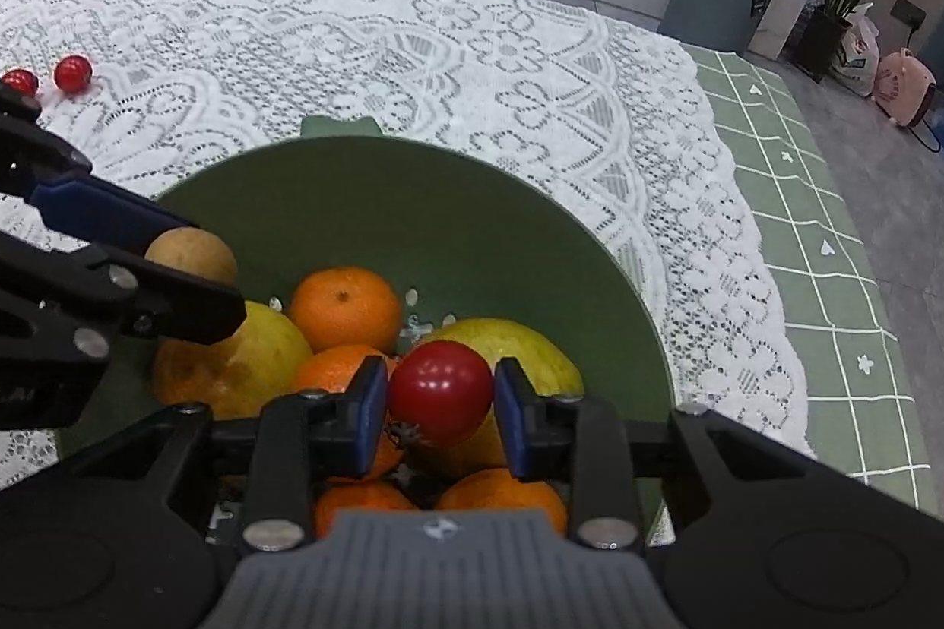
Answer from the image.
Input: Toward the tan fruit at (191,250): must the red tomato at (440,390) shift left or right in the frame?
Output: Left
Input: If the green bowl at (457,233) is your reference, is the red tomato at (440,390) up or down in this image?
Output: Down
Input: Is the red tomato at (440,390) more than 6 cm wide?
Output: No
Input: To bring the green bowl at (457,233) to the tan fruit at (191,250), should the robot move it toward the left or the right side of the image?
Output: Left
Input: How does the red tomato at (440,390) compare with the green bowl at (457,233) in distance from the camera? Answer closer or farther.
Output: Closer
